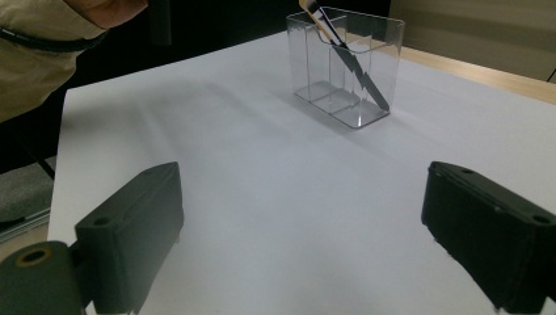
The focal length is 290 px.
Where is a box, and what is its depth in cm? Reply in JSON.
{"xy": [344, 64], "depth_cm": 28.2}
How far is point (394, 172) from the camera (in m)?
0.254
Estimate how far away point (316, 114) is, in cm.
34.6
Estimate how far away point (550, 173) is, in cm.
23.1
